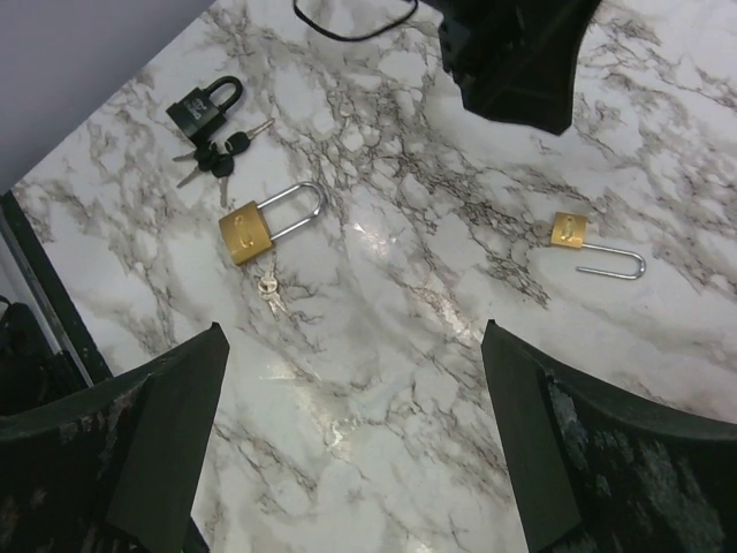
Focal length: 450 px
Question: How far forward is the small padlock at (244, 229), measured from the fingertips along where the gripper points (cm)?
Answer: 25.9

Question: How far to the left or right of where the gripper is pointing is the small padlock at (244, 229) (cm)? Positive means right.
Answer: -12.3

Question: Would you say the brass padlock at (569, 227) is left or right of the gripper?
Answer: right

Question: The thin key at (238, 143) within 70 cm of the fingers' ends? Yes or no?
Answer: Yes

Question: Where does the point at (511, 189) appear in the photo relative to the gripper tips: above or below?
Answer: Above

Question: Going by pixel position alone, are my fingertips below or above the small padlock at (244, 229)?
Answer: Below

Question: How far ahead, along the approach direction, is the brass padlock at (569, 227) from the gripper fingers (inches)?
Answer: 8.1

